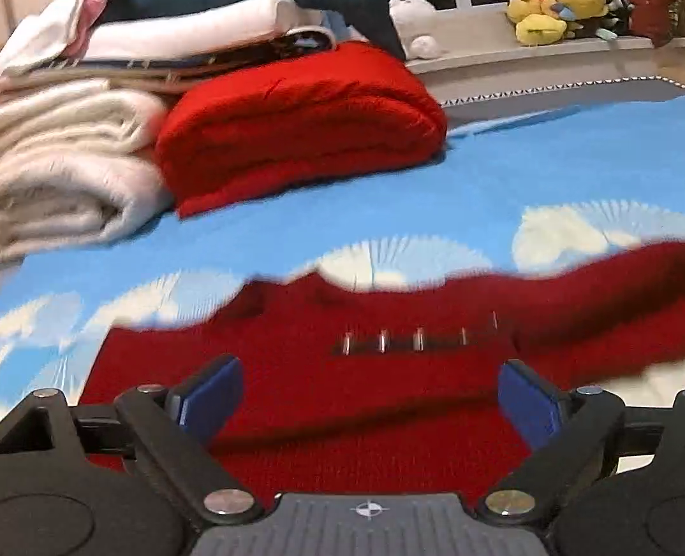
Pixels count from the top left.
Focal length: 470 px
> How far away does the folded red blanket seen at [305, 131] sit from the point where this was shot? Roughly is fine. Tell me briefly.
That's 88 centimetres.
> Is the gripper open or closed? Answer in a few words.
It is open.
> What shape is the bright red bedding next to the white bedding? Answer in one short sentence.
It is folded into a thick, roughly rectangular bundle with rounded edges.
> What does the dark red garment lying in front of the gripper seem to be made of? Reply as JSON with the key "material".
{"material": "knitted fabric"}
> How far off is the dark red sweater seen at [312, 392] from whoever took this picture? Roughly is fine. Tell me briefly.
The camera is 41 centimetres from the dark red sweater seen at [312, 392].
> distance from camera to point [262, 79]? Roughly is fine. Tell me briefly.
Its depth is about 85 centimetres.
